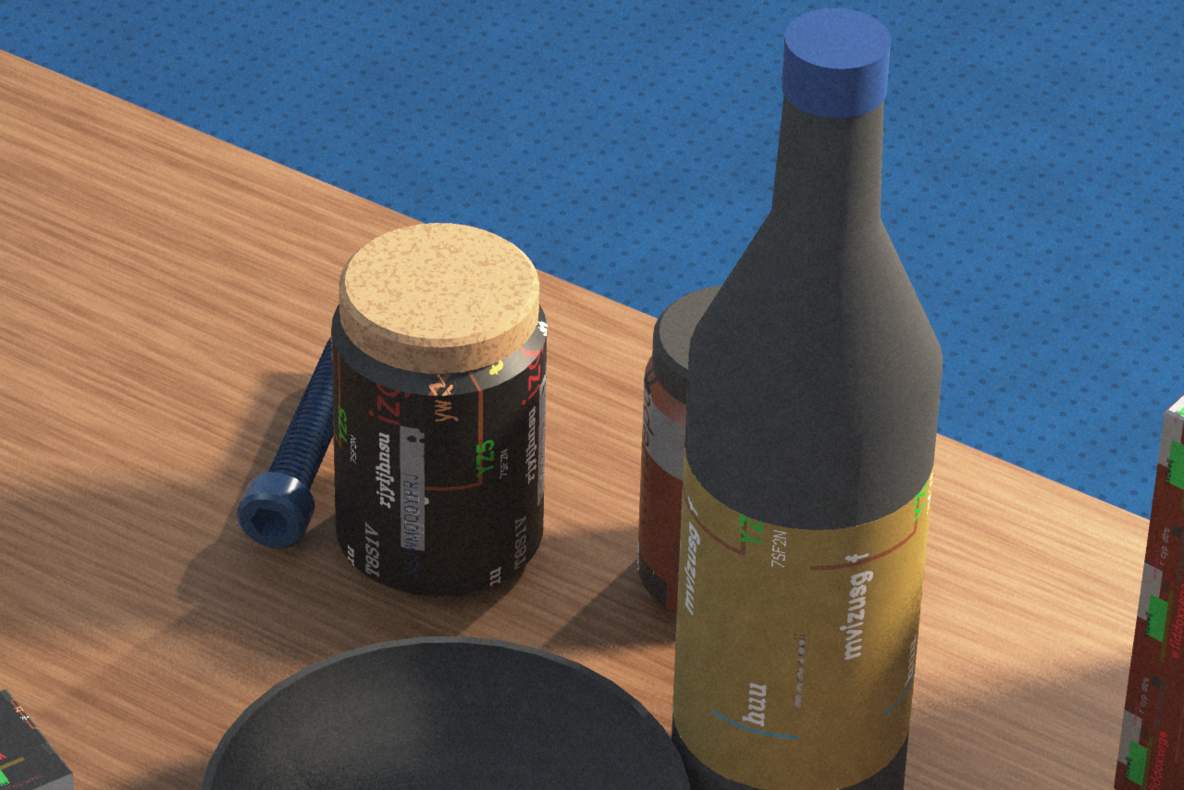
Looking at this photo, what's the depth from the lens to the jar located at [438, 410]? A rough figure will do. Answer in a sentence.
The camera depth at the jar located at [438, 410] is 1.4 meters.
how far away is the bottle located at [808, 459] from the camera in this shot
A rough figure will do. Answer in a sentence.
The range from the camera to the bottle located at [808, 459] is 1.3 meters.
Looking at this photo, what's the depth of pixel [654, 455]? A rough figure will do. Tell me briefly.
Along the camera's viewing axis, pixel [654, 455] is 1.4 meters out.
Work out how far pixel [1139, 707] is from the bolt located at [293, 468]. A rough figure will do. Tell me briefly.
Straight-line distance, pixel [1139, 707] to the bolt located at [293, 468]: 0.3 meters.
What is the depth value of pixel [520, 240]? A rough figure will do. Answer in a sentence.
Seen from the camera, pixel [520, 240] lies at a depth of 3.2 meters.
